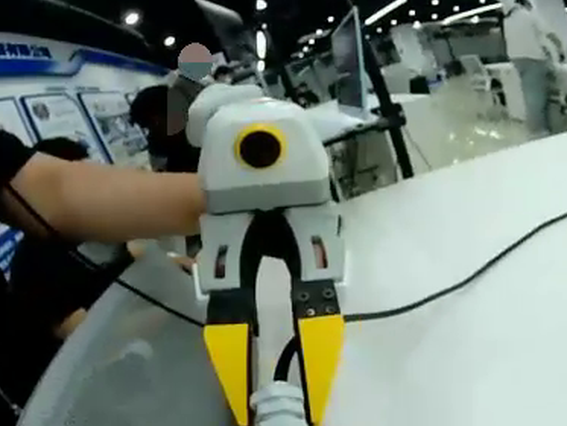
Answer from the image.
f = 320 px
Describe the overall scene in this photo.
A gripper with a grey-white body and yellow-tipped jaws is held over a pale tabletop with black cables around it. A person's bare arm reaches in from the left, and other people are in the background. Behind them is a brightly lit indoor space with display panels on the left wall, a screen and more furniture.
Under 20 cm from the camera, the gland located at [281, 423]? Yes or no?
yes
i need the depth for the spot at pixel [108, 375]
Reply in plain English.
Looks like 21.4 cm.
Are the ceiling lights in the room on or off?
The ceiling lights are on.
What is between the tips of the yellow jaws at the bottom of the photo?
A pale ribbed connector-like piece
